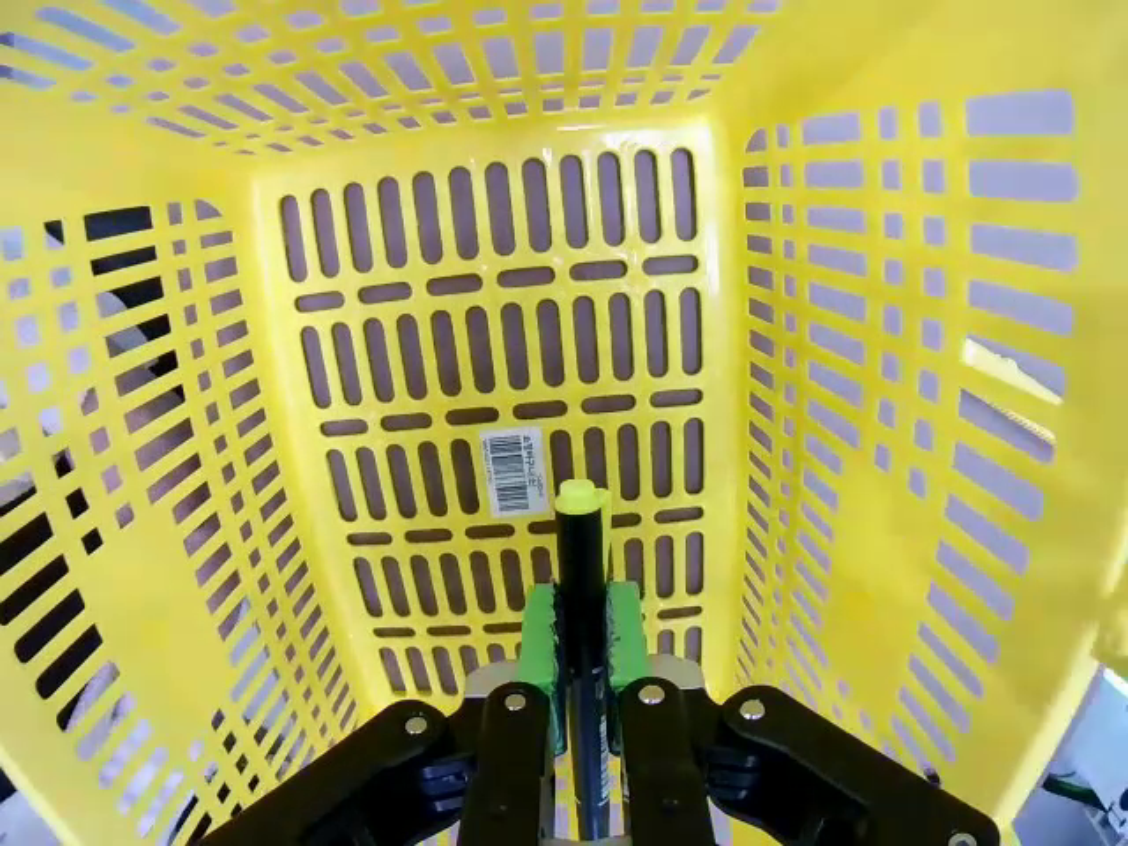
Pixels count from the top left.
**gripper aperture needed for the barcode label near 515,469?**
0.024 m

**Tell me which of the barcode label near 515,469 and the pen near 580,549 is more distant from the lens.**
the barcode label

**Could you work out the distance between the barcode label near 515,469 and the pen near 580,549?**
0.125 m

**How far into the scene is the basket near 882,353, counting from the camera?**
0.147 m

